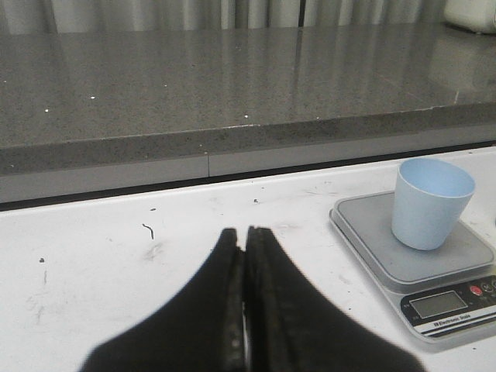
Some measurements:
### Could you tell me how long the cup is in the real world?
10.1 centimeters.

